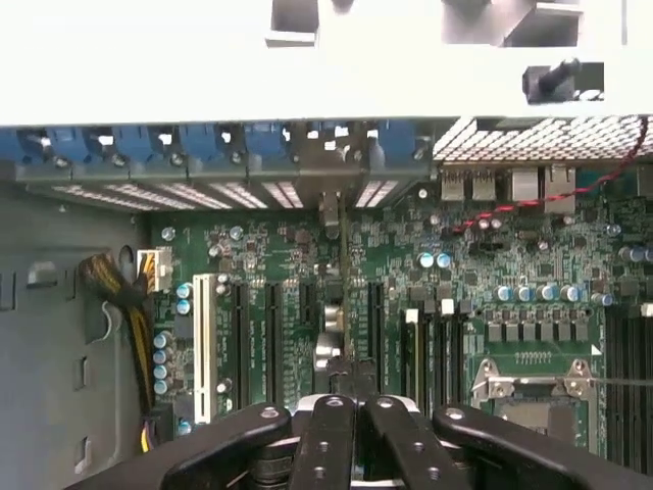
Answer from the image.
(1) How far does point (444, 217) lie from the point of view of this shot, in cm? Format: JSON
Solution: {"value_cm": 24.1}
(2) Report the depth value at point (446, 124). (Unit: cm) Format: JSON
Solution: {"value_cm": 13.9}
(3) What's the range from the camera to point (79, 439), in cm? Format: JSON
Solution: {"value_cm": 18.5}
(4) For this photo, is point (143, 260) or point (72, 268) closer to the camera? Format: JSON
Solution: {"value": "point (72, 268)"}
(5) Tell me the distance from the camera to point (144, 293). (Unit: cm) Format: JSON
Solution: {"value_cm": 19.8}
(6) Report the depth value at point (299, 284). (Unit: cm) Format: JSON
Solution: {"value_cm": 23.4}
